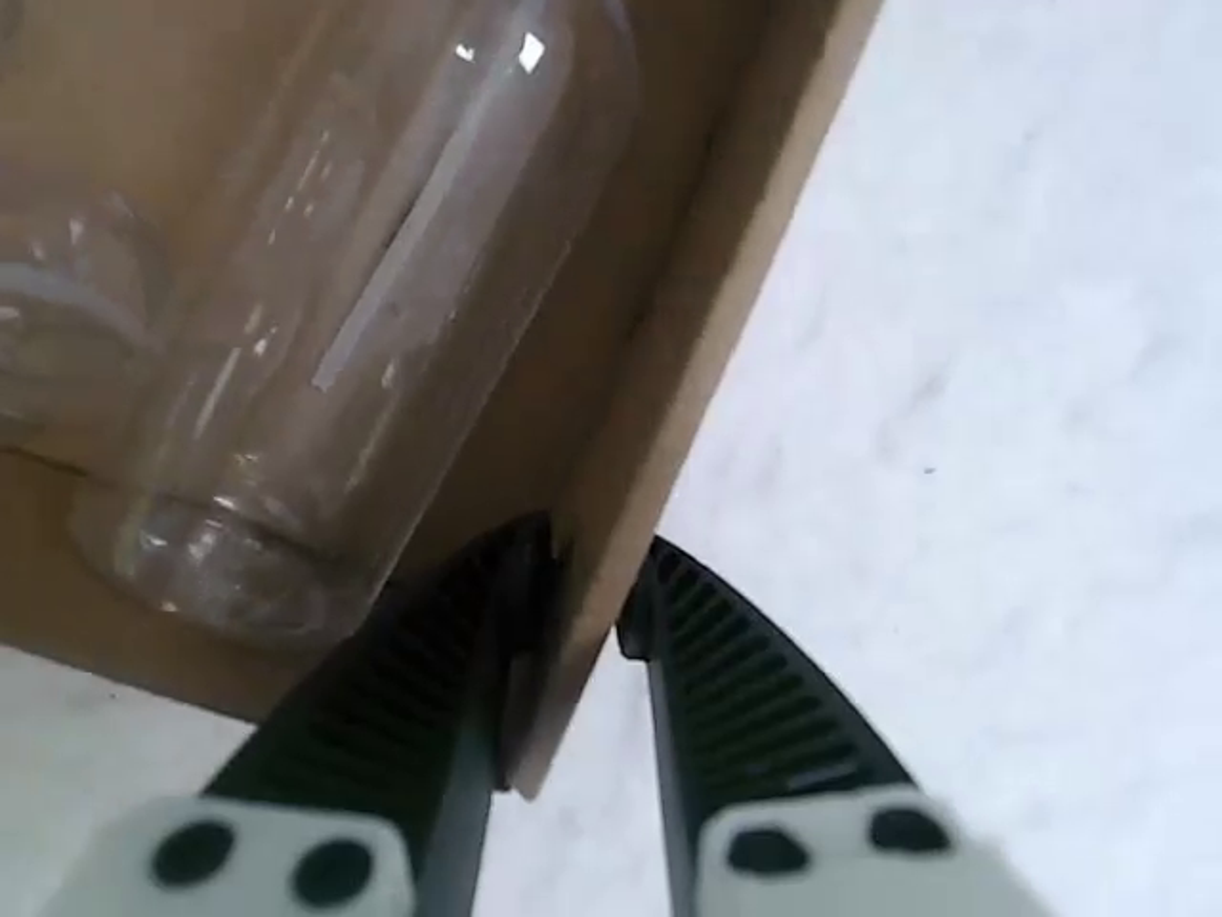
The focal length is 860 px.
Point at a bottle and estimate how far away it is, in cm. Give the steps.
Pixel: (401, 205)
Opposite edges: (210, 209), (501, 369)
Size in the image = sqrt((501 - 210)**2 + (369 - 209)**2) = 332 px
Physical size ~ 5.1 cm
Distance = focal length * physical size / size in the image = 860 * 5.1 / 332 = 13.2 cm
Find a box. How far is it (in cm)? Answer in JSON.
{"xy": [608, 383], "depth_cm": 14.7}
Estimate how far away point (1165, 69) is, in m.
0.15
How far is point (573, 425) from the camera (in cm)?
14.9
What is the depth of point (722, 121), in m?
0.14
